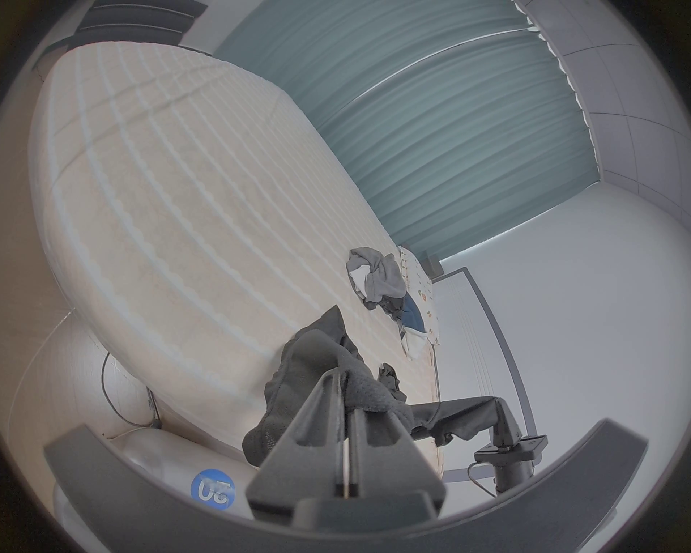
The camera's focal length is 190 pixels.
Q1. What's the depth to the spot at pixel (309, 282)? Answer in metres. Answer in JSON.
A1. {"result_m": 0.43}

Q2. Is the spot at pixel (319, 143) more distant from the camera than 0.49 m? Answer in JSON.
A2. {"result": true}

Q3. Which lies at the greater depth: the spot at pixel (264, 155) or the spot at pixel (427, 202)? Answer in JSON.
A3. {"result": "spot at pixel (427, 202)"}

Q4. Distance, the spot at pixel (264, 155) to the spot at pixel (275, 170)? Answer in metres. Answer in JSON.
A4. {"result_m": 0.06}

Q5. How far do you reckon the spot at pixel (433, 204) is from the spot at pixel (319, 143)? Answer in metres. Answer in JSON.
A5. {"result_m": 1.11}

